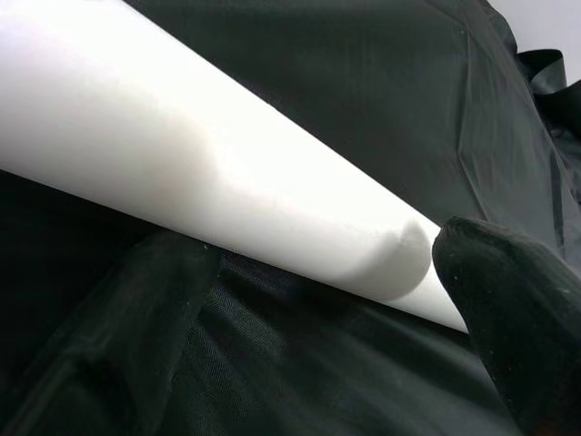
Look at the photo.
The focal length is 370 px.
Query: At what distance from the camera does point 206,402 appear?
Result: 0.090 m.
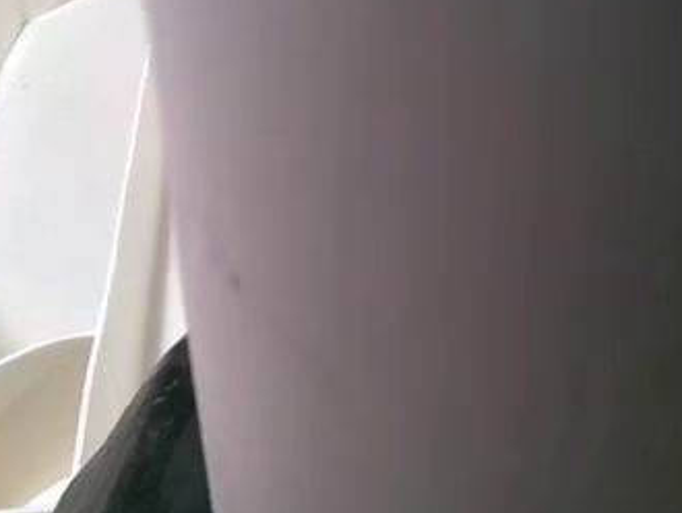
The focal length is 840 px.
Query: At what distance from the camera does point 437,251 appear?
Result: 0.046 m.
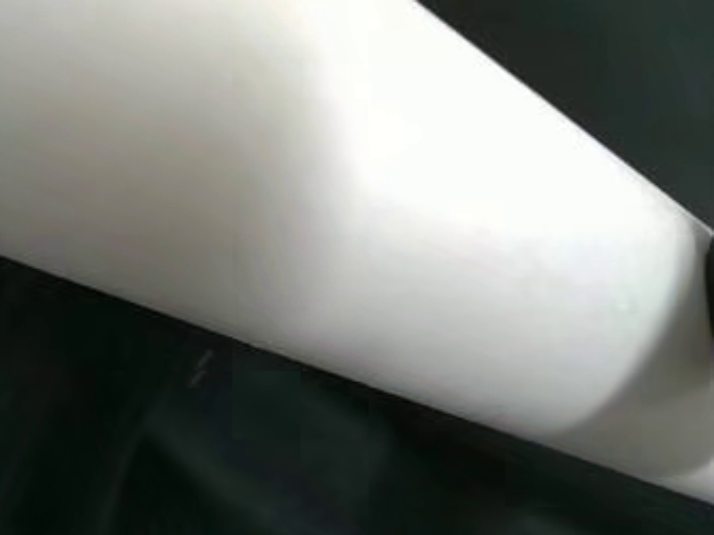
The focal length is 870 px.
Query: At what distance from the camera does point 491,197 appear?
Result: 0.074 m.
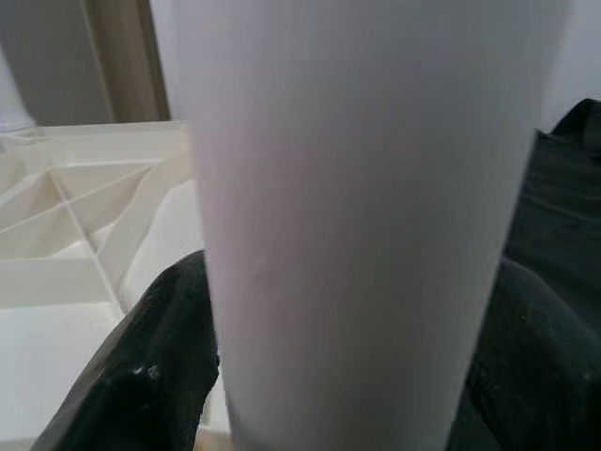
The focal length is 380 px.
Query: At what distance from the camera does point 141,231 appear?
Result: 0.289 m.
